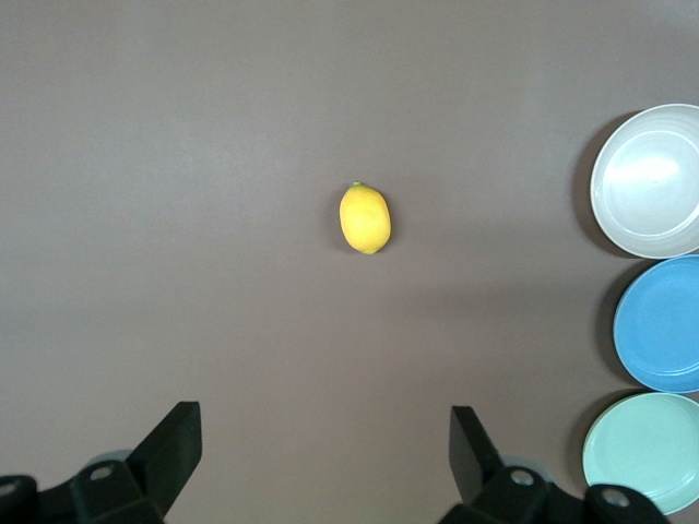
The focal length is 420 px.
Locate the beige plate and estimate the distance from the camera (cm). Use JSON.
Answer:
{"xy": [651, 178], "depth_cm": 55.5}

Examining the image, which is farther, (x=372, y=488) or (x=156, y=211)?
(x=372, y=488)

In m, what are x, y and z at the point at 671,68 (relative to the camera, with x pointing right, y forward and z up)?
(0.412, 0.545, 0.258)

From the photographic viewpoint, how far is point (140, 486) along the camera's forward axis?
115mm

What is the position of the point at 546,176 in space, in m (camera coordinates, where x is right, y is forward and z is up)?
(0.260, 0.566, 0.122)

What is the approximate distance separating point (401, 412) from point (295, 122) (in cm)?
43.2

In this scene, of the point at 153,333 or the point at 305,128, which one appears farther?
the point at 153,333

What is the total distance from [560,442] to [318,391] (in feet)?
1.207

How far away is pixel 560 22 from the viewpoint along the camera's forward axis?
536 millimetres

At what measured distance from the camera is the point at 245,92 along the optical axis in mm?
550

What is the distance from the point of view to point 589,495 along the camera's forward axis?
0.101 meters

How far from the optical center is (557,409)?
24.26 inches

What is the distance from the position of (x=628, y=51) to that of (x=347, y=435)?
0.644 metres

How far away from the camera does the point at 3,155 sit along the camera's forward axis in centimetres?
56.3

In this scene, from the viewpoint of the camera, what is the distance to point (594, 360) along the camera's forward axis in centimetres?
60.5

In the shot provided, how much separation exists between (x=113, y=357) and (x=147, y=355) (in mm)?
51

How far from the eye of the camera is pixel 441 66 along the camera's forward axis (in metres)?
0.545
